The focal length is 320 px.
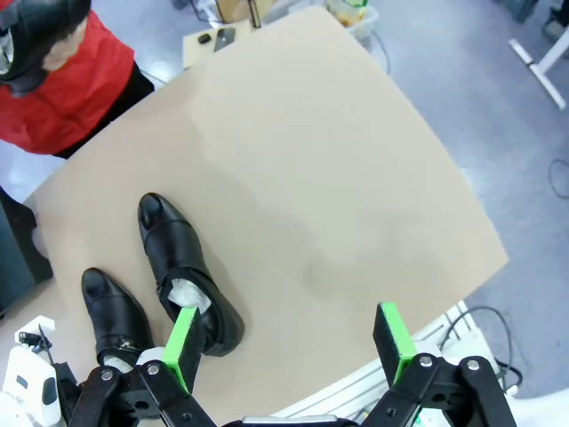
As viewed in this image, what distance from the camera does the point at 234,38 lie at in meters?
1.31

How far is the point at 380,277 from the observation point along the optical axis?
461mm

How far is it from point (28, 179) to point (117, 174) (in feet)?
5.77

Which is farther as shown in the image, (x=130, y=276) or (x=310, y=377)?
(x=130, y=276)

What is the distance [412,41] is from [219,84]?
1449mm

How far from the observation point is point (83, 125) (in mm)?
679

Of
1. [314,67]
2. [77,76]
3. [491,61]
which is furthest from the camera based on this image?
[491,61]

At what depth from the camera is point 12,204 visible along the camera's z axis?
47.9cm

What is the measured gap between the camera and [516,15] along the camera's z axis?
1.39 meters

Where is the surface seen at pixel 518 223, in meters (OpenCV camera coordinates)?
(1.123, 0.020, 1.272)

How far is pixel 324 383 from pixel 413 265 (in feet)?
0.74

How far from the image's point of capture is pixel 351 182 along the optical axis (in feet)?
1.60

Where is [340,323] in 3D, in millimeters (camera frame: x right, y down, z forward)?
(82, 153, 457)

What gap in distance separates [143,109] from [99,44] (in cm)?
24.9

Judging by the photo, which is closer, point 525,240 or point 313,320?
point 313,320

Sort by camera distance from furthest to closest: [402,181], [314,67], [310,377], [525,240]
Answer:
[525,240] → [314,67] → [402,181] → [310,377]

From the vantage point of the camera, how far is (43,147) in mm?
643

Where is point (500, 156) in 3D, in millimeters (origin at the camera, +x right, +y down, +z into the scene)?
(1065, -314, 1336)

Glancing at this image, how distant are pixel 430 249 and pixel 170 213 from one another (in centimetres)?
40.0

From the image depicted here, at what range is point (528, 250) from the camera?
124.5 cm

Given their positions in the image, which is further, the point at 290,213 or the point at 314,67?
the point at 314,67

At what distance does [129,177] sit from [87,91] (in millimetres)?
301

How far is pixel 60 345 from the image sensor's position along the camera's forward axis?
494 mm
